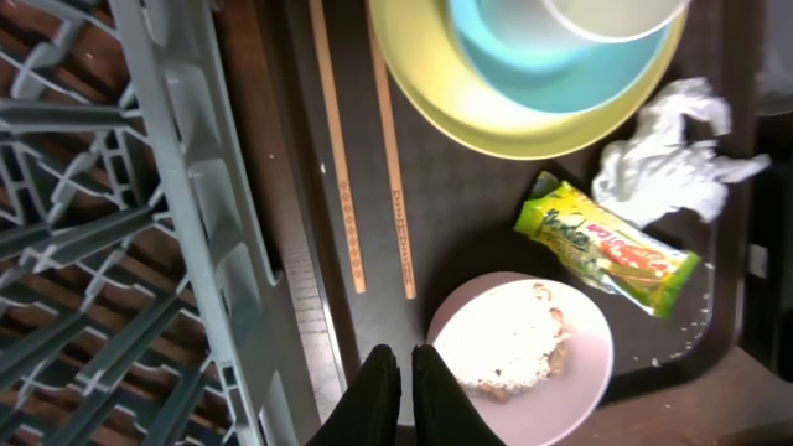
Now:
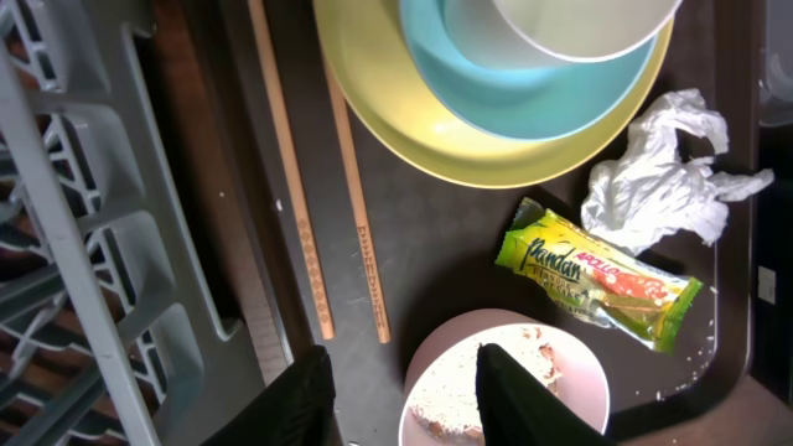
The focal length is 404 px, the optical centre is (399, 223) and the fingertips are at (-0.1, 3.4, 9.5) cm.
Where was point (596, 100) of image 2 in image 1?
[615, 79]
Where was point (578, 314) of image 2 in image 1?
[586, 279]
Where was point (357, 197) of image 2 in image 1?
[393, 163]
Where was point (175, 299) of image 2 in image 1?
[241, 238]
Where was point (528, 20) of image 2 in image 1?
[563, 2]
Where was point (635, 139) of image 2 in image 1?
[644, 121]
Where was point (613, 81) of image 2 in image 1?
[630, 62]
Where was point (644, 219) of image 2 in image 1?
[651, 193]
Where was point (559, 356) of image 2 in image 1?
[567, 318]
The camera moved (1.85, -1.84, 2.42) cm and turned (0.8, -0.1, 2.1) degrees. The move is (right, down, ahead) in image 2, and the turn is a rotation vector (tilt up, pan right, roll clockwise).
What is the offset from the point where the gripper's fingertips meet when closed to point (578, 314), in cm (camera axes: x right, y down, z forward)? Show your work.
Match in image 1: (586, 279)
Lens distortion: small
With the camera's turn undone = (586, 279) rotated by (-0.8, 0.1, -2.1) degrees = (589, 278)
Shift in y = 278 - 314 = -36 px
Pixels from centre = 278 - 223 = 55 px
Depth = (focal length × move down - pixels from centre × move ahead) / shift = (404 × (-1.84) - 55 × 2.42) / (-36) = (-743.36 - 133.1) / (-36) = -876.46 / (-36) = 24.3 cm
Right of the camera = (x - centre x) × depth / focal length = (578 - 399) × 24.3 / 404 = 10.8 cm
Down from the camera = (y - centre y) × depth / focal length = (314 - 223) × 24.3 / 404 = 5.5 cm
From the fingertips = (right, down, depth) - fingertips = (10.8, 5.5, 24.3) - (-0.1, 3.4, 9.5) = (10.9, 2.1, 14.8) cm
Would closing now pinch that exact spot? no
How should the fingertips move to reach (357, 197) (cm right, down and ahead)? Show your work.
Match in image 1: (393, 163)
Lens distortion: small
With the camera's turn undone = (393, 163) rotated by (-0.8, 0.1, -2.1) degrees = (392, 169)
Shift in x = 392 - 357 = 35 px
Pixels from centre = 392 - 399 = -7 px
Depth = (focal length × move right - pixels from centre × move ahead) / shift = (404 × 1.85 - (-7) × 2.42) / 35 = (747.4 - (-16.94)) / 35 = 764.34 / 35 = 21.8 cm
Right of the camera = (x - centre x) × depth / focal length = (357 - 399) × 21.8 / 404 = -2.3 cm
Down from the camera = (y - centre y) × depth / focal length = (197 - 223) × 21.8 / 404 = -1.4 cm
From the fingertips = (right, down, depth) - fingertips = (-2.3, -1.4, 21.8) - (-0.1, 3.4, 9.5) = (-2.2, -4.8, 12.3) cm
Would closing now pinch that exact spot? no
